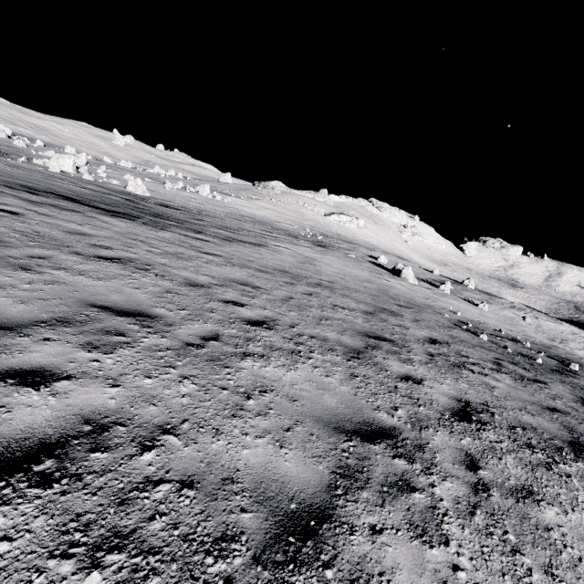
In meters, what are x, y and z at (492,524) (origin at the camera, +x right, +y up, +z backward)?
(2.06, -2.38, -3.00)

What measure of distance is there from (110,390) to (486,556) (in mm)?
3952

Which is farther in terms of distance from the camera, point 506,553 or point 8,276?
point 8,276

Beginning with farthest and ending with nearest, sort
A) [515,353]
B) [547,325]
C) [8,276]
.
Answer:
[547,325]
[515,353]
[8,276]

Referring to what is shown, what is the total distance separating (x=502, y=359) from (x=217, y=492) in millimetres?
10573

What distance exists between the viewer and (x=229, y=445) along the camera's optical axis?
9.53 feet

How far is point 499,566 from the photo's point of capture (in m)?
2.58

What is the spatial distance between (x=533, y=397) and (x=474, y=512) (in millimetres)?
5572

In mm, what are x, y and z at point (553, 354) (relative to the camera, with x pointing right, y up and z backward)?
(13227, -3162, -14773)

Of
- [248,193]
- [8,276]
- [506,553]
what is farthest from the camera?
[248,193]

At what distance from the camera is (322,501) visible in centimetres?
264

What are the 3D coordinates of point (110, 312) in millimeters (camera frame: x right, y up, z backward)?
(-2883, -327, -4648)

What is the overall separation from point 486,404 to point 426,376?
45.6 inches

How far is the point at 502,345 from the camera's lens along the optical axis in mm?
12336

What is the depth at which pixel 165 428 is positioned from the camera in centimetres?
287

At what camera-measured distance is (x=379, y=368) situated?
580 cm

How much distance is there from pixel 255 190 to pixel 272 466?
6229cm

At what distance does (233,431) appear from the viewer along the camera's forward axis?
3.10 metres

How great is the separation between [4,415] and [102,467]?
1.01m

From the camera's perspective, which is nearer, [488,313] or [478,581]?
[478,581]

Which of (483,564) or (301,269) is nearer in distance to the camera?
(483,564)

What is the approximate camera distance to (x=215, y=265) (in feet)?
32.0

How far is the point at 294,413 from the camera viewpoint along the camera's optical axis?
3.68m
